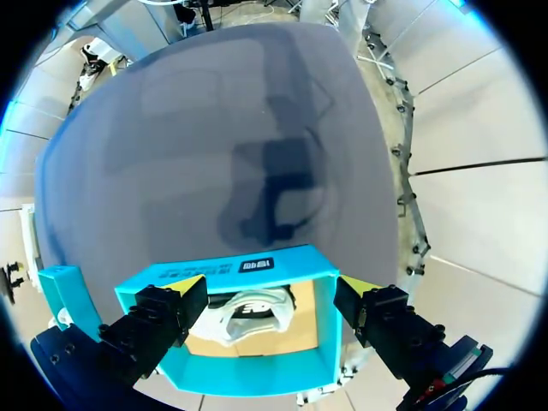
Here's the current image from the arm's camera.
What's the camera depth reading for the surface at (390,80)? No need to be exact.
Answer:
108cm
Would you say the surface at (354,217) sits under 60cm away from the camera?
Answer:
yes
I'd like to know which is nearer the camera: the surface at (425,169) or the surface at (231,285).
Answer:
the surface at (231,285)
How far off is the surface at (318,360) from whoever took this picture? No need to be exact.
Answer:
32cm
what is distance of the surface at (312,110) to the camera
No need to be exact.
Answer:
35cm
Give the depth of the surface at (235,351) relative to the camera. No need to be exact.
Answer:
36cm
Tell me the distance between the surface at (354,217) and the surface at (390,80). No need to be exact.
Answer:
168cm
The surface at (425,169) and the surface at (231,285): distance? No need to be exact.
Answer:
132cm
